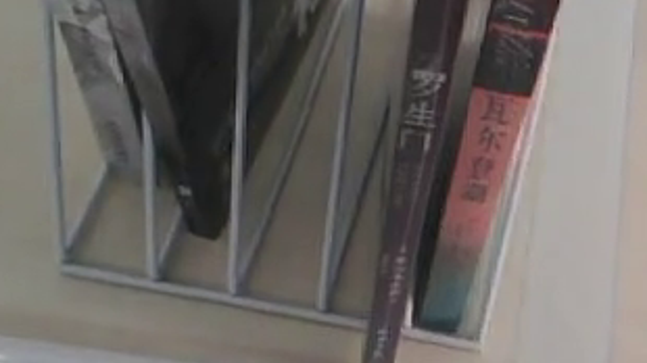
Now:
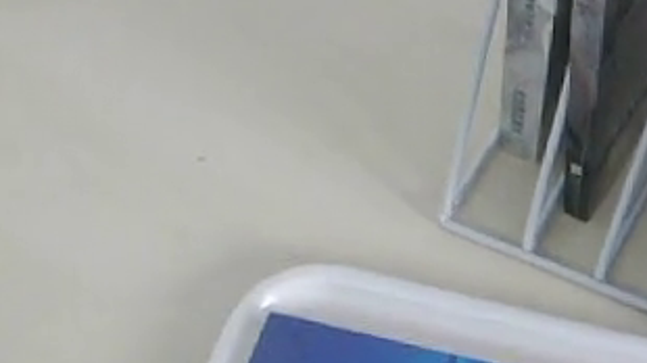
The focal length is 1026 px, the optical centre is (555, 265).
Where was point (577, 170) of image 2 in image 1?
[186, 191]
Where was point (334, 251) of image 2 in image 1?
out of view
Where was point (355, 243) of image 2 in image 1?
out of view
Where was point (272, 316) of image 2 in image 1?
out of view
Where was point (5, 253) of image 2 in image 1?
out of view
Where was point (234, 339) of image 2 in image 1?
out of view
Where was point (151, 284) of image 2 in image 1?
out of view
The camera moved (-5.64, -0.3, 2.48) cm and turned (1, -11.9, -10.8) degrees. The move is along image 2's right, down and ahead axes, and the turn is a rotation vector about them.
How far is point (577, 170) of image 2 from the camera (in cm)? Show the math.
Match in image 1: (186, 191)
Lens distortion: small
Without the rotation = (186, 191) rotated by (-1, 11.9, 10.8) degrees = (430, 167)
Parallax in x = 430 − 577 = -147 px
Pixels from centre = 430 − 555 = -125 px
Depth = (focal length × move right − pixels from centre × move ahead) ÷ parallax = (1026 × (-5.64) − (-125) × 2.48) ÷ (-147) = (-5786.64 − (-310)) ÷ (-147) = -5476.64 ÷ (-147) = 37.3 cm
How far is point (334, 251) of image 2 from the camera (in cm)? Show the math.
Match in image 1: out of view, so can't triangulate
Estimated depth ≈ 38.9 cm
